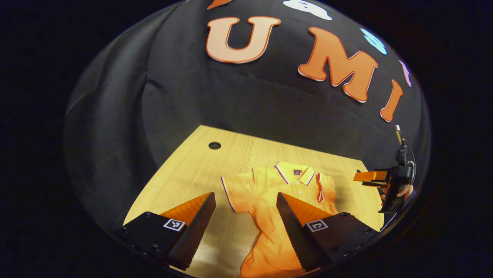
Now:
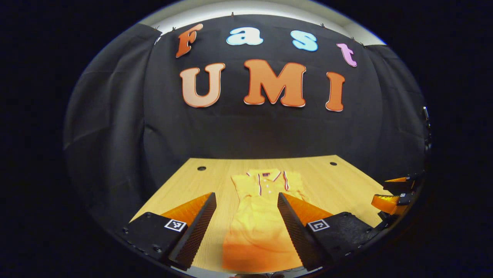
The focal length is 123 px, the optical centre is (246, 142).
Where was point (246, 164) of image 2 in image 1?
[272, 148]
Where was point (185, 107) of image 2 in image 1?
[206, 60]
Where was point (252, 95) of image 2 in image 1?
[311, 66]
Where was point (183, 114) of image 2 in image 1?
[201, 68]
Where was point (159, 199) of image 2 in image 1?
[153, 196]
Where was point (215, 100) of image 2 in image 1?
[254, 58]
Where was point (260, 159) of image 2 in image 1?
[290, 145]
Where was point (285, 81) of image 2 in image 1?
[355, 67]
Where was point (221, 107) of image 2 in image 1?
[260, 69]
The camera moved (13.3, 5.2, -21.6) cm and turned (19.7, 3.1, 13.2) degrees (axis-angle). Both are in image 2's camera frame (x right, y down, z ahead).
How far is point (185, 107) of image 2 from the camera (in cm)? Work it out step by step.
Match in image 1: (206, 60)
Lens distortion: too large to triangulate
Estimated depth ≈ 69.6 cm
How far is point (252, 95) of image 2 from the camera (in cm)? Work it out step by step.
Match in image 1: (311, 66)
Lens distortion: too large to triangulate
Estimated depth ≈ 67.0 cm
